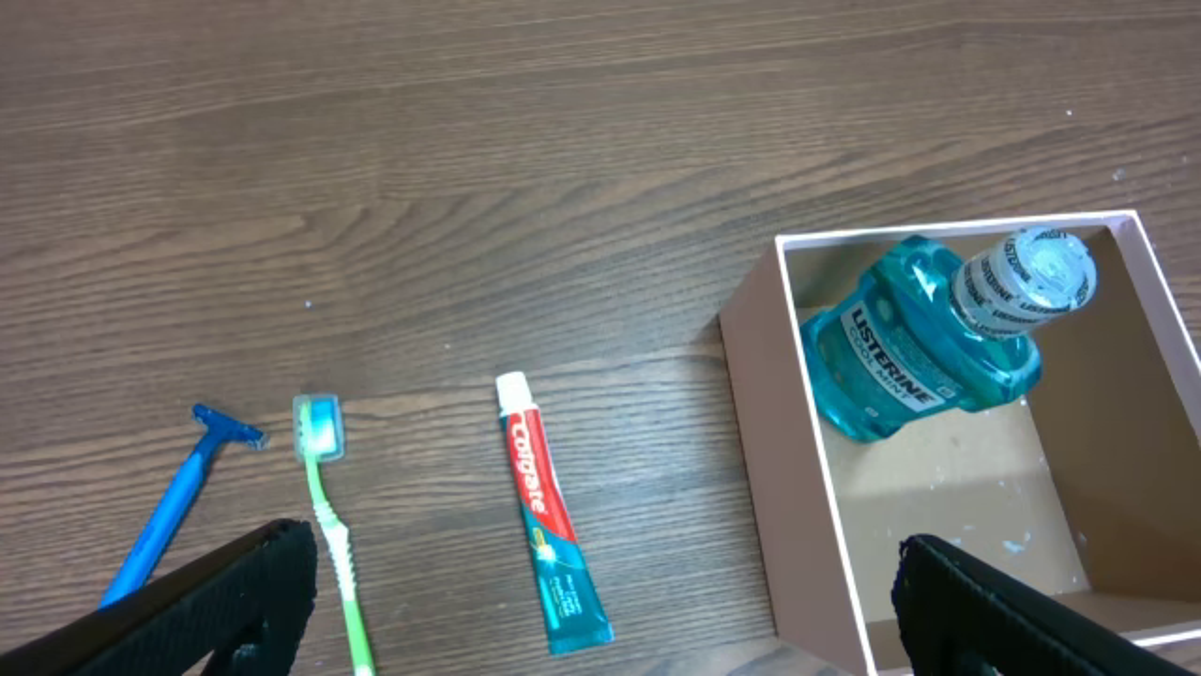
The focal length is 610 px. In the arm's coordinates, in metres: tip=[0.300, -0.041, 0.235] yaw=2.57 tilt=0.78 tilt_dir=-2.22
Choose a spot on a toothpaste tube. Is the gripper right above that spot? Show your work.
Toothpaste tube: at (573, 613)
Going straight down, the gripper lands at: (564, 548)
Gap right in the picture ~ 0.005 m
Gap up in the picture ~ -0.030 m
Picture right, in the arm's axes = (cos(yaw), sin(yaw)) = (cos(2.57), sin(2.57)) = (-0.841, 0.541)
Picture up, in the arm's axes = (-sin(yaw), cos(yaw)) = (-0.541, -0.841)
Move = gap right * picture right + gap up * picture up = 0.005 * (-0.841, 0.541) + (-0.030) * (-0.541, -0.841) = (0.012, 0.028) m
New position = tip + move = (0.300, -0.041) + (0.012, 0.028) = (0.312, -0.013) m
Distance to move = sqrt(0.012**2 + 0.028**2) = 0.030 m
Lined up (within 0.02 m)? 0.030 >= 0.02, so no
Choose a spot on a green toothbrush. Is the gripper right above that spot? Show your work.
Green toothbrush: at (314, 406)
Going straight down, the gripper lands at: (564, 548)
Gap right in the picture ~ -0.135 m
Gap up in the picture ~ 0.071 m
Picture right, in the arm's axes = (cos(yaw), sin(yaw)) = (cos(2.57), sin(2.57)) = (-0.841, 0.541)
Picture up, in the arm's axes = (-sin(yaw), cos(yaw)) = (-0.541, -0.841)
Move = gap right * picture right + gap up * picture up = -0.135 * (-0.841, 0.541) + 0.071 * (-0.541, -0.841) = (0.075, -0.133) m
New position = tip + move = (0.300, -0.041) + (0.075, -0.133) = (0.375, -0.174) m
Distance to move = sqrt(0.075**2 + (-0.133)**2) = 0.153 m
Lined up (within 0.02 m)? 0.153 >= 0.02, so no
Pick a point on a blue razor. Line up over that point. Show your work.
Blue razor: at (222, 429)
Going straight down, the gripper lands at: (564, 548)
Gap right in the picture ~ -0.183 m
Gap up in the picture ~ 0.058 m
Picture right, in the arm's axes = (cos(yaw), sin(yaw)) = (cos(2.57), sin(2.57)) = (-0.841, 0.541)
Picture up, in the arm's axes = (-sin(yaw), cos(yaw)) = (-0.541, -0.841)
Move = gap right * picture right + gap up * picture up = -0.183 * (-0.841, 0.541) + 0.058 * (-0.541, -0.841) = (0.123, -0.148) m
New position = tip + move = (0.300, -0.041) + (0.123, -0.148) = (0.423, -0.189) m
Distance to move = sqrt(0.123**2 + (-0.148)**2) = 0.192 m
Lined up already (within 0.02 m)? 0.192 >= 0.02, so no
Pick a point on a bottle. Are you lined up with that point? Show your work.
Bottle: at (920, 350)
Going straight down, the gripper lands at: (564, 548)
Gap right in the picture ~ 0.141 m
Gap up in the picture ~ 0.077 m
Picture right, in the arm's axes = (cos(yaw), sin(yaw)) = (cos(2.57), sin(2.57)) = (-0.841, 0.541)
Picture up, in the arm's axes = (-sin(yaw), cos(yaw)) = (-0.541, -0.841)
Move = gap right * picture right + gap up * picture up = 0.141 * (-0.841, 0.541) + 0.077 * (-0.541, -0.841) = (-0.160, 0.012) m
New position = tip + move = (0.300, -0.041) + (-0.160, 0.012) = (0.140, -0.029) m
Distance to move = sqrt((-0.160)**2 + 0.012**2) = 0.160 m
Lined up (within 0.02 m)? 0.160 >= 0.02, so no
